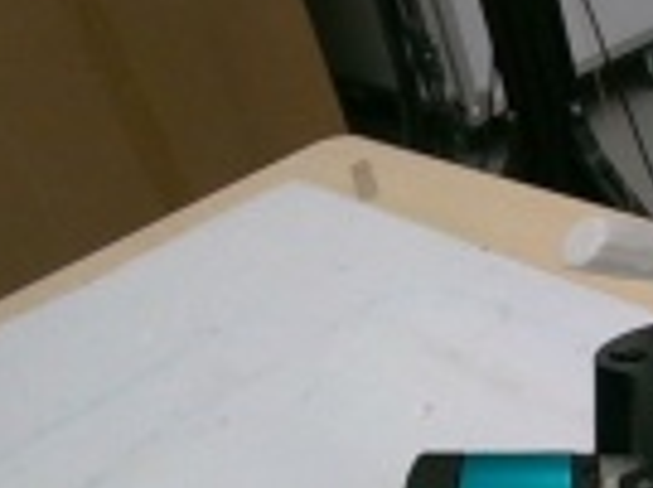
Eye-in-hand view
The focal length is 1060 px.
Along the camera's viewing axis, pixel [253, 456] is 16.2 inches out.
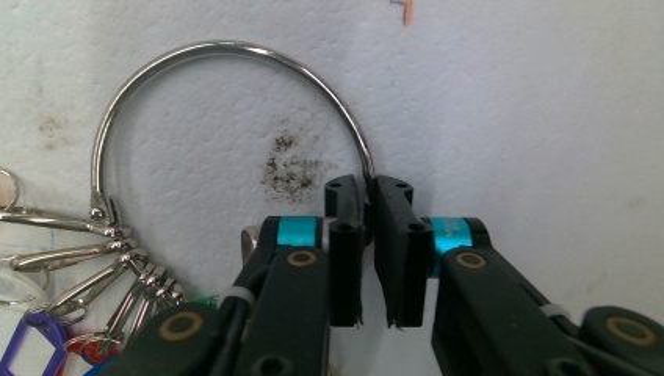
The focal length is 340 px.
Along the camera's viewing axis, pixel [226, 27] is 3.6 inches out.
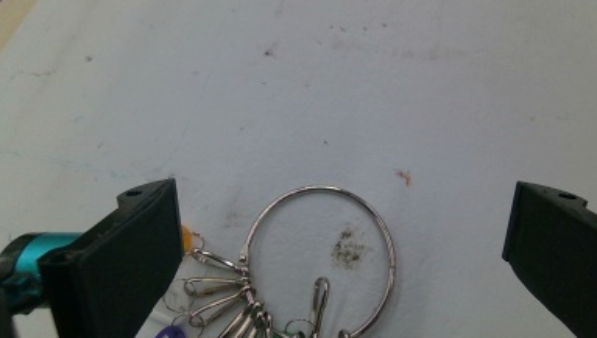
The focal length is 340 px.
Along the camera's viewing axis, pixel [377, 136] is 8.5 inches out.
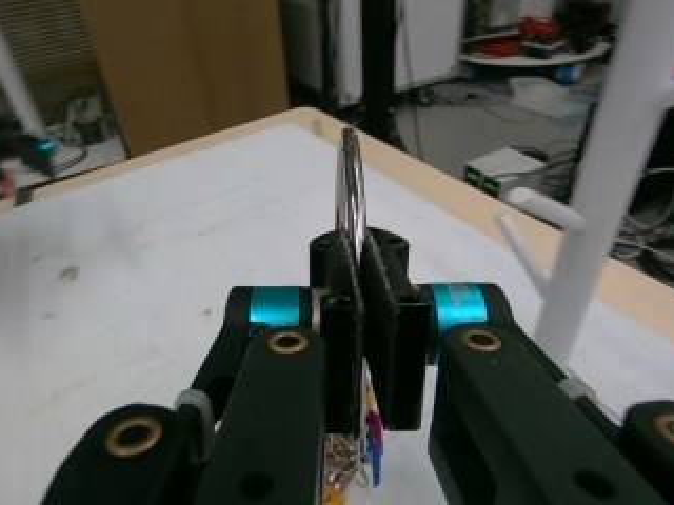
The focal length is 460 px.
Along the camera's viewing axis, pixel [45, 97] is 87.1 inches out.
